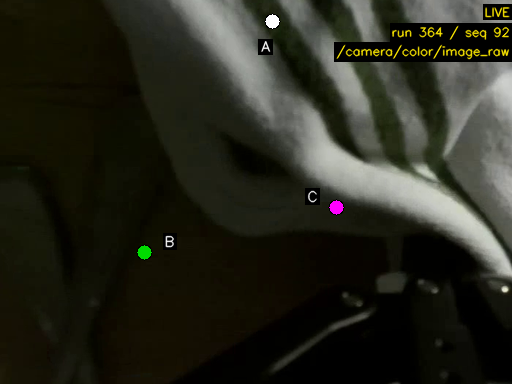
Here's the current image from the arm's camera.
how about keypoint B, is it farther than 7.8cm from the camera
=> yes
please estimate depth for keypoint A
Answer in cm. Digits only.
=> 12.2
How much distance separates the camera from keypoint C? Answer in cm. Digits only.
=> 13.2
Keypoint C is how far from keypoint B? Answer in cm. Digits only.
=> 8.5
